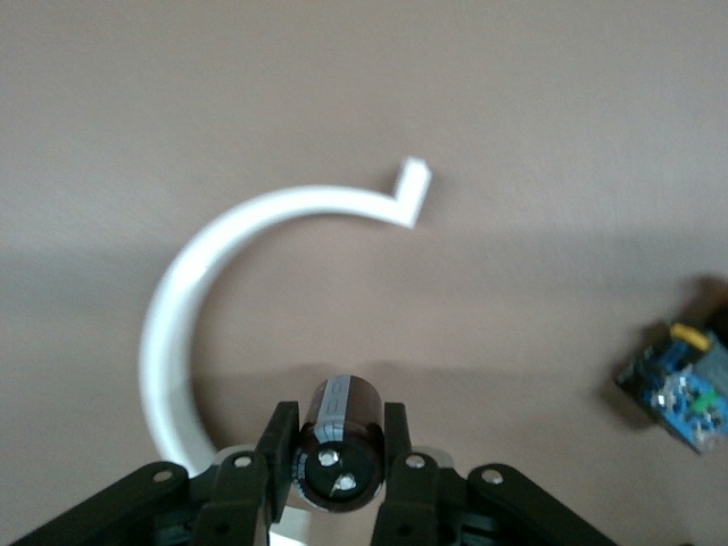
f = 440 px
1. Give the depth of the capacitor at pixel [339, 452] relative to the camera. I need it in cm.
13.1 cm
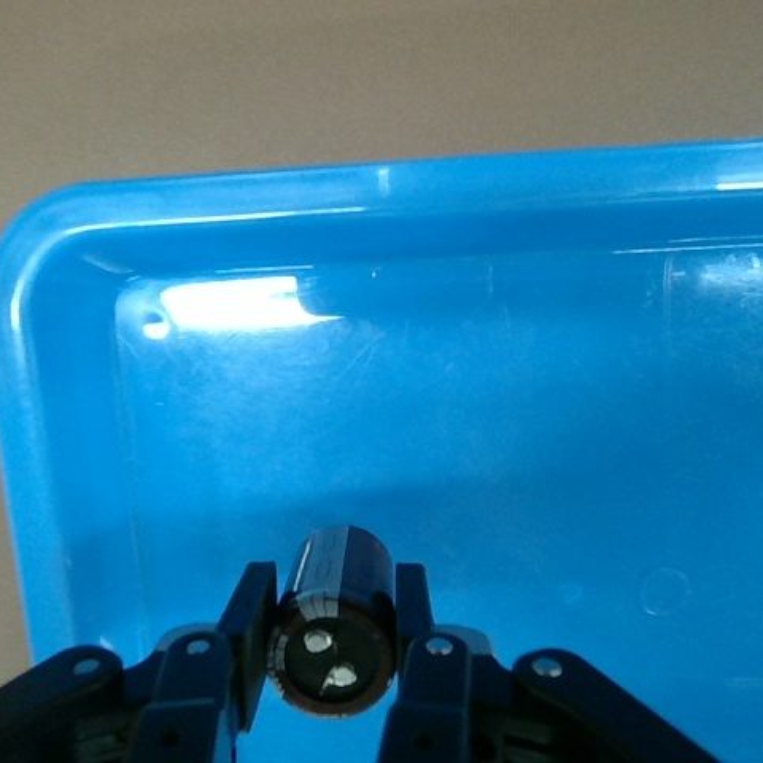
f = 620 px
2. Give the depth of the shallow blue plastic tray at pixel [577, 374] relative to the camera. I need it in cm.
18.6 cm
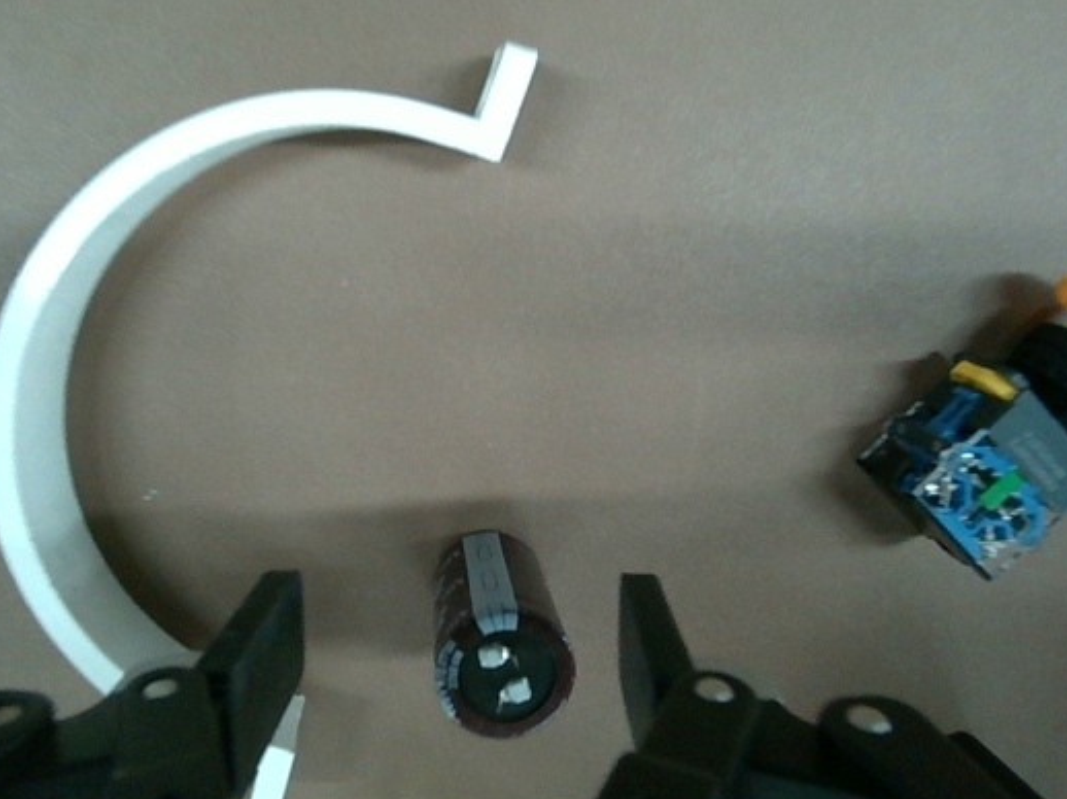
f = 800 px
3. Give the depth of the capacitor at pixel [505, 662] relative to the camera. I need it in cm.
16.1 cm
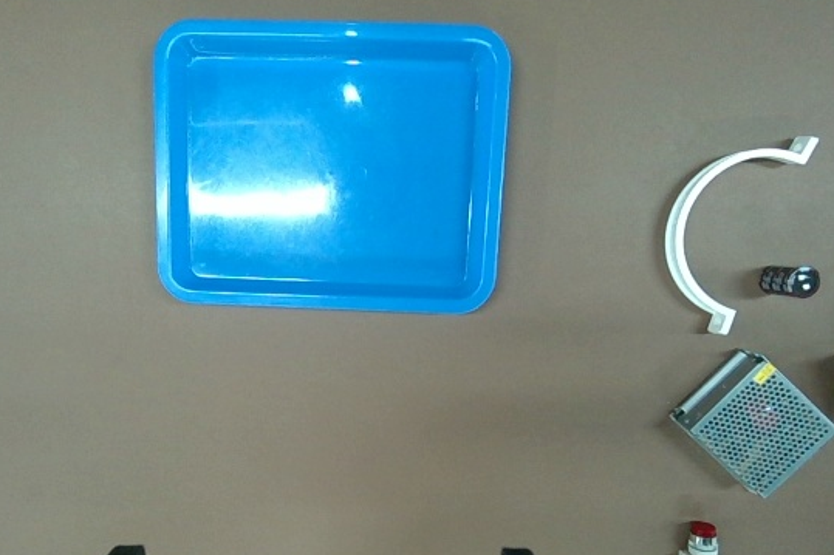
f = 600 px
4. Give the depth of the shallow blue plastic tray at pixel [330, 153] relative to the camera. I need it in cm.
59.4 cm
